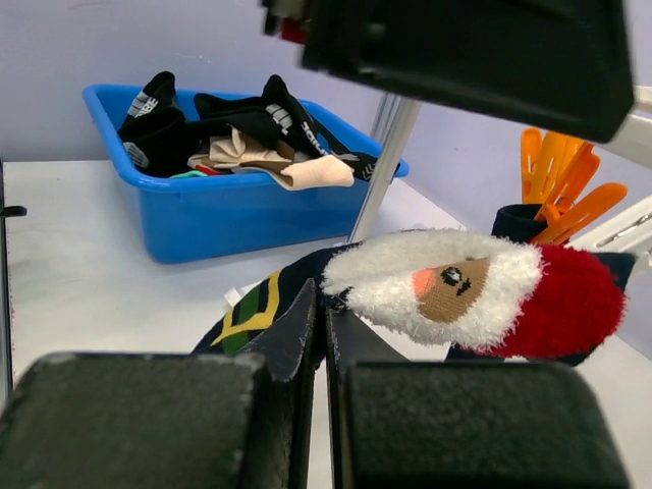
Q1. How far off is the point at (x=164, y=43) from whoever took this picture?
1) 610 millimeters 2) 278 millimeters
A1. 1)

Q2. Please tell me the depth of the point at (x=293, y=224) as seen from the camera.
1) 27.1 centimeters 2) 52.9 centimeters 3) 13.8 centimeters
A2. 2)

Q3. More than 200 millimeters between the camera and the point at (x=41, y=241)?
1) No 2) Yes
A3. 2)

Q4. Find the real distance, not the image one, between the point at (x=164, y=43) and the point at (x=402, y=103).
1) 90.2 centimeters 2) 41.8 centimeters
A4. 2)

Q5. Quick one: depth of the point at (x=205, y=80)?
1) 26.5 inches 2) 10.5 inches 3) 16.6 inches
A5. 1)

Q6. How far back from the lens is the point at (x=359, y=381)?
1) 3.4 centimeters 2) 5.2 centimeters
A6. 1)

